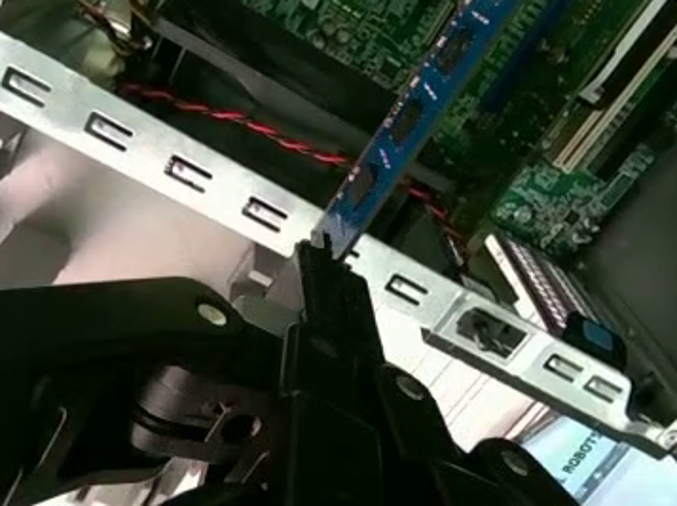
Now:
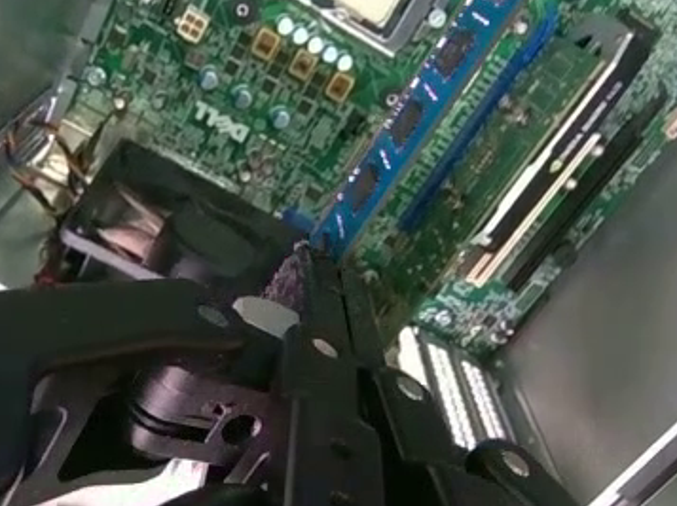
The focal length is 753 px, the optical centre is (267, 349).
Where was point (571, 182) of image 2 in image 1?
[675, 51]
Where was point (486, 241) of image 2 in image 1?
[594, 98]
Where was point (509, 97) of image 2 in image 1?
out of view
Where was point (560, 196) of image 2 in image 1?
[659, 69]
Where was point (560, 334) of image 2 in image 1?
[657, 222]
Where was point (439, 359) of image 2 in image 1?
[522, 255]
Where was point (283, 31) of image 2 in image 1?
out of view
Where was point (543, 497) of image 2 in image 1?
on the gripper
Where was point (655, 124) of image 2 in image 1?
out of view
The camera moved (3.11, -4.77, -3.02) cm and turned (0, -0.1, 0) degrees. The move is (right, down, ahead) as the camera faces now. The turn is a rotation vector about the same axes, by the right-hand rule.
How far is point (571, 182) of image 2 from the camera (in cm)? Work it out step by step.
Same point in image 1: (675, 51)
Lens distortion: small
Corrected for the turn = (675, 51) rotated by (0, 0.1, 0) degrees = (677, 51)
Shift in y = 51 - 182 = -131 px
Pixels from centre = 51 - 349 = -298 px
Depth = (focal length * move down - pixels from centre * move ahead) / shift = (753 * (-4.77) - (-298) * (-3.02)) / (-131) = (-3591.81 - 899.96) / (-131) = -4491.77 / (-131) = 34.3 cm
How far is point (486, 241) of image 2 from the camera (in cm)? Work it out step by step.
Same point in image 1: (594, 98)
Lens distortion: small
Corrected for the turn = (594, 98) rotated by (0, 0.1, 0) degrees = (596, 98)
Shift in y = 98 - 241 = -143 px
Pixels from centre = 98 - 349 = -251 px
Depth = (focal length * move down - pixels from centre * move ahead) / shift = (753 * (-4.77) - (-251) * (-3.02)) / (-143) = (-3591.81 - 758.02) / (-143) = -4349.83 / (-143) = 30.4 cm
